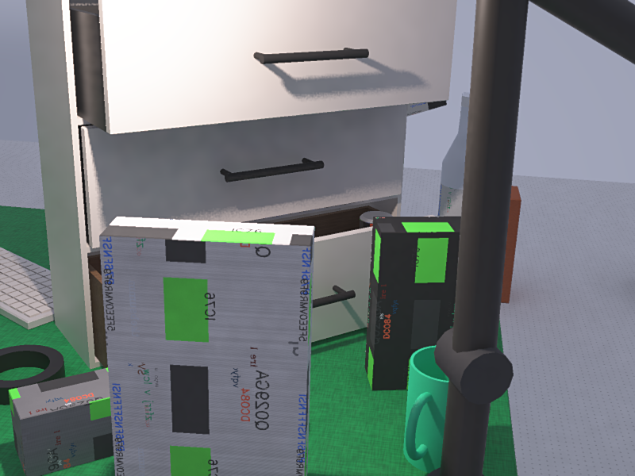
What is the distance between the camera and the box at [208, 346]? Answer in centimetres. Return JSON.
=> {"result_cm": 76.0}
Is the point at [44, 329] nearer than 260cm to the camera or not? Return JSON.
=> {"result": true}
Which has more distance from the camera: the point at [466, 236] or the point at [343, 198]? Return JSON.
=> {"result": "point at [343, 198]"}
I want to know how far the point at [587, 299] is from the camera. Answer in centimetres. Return JSON.
=> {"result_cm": 362.4}
Compute the norm of the vector from the point at [398, 269] to the box at [208, 346]. Answer in centimetres. Return JSON.
=> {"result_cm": 29.8}
Which sits further from the lens, the point at [398, 269] or the point at [366, 294]? Return JSON.
=> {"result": "point at [366, 294]"}
Can you tell how far the point at [196, 396] is from the camera? Answer in centimetres. Return JSON.
=> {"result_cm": 78.0}
